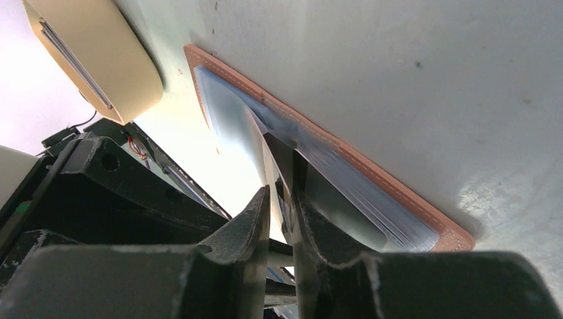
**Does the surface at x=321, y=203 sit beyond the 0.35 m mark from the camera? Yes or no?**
No.

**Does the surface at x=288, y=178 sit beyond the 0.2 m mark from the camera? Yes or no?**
No.

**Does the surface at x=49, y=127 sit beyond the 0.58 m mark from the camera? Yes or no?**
Yes.

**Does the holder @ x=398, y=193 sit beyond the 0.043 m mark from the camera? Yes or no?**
Yes.

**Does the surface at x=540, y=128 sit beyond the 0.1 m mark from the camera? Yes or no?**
No.

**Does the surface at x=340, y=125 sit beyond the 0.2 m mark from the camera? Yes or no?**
No.

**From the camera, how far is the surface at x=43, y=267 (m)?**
0.032 m.

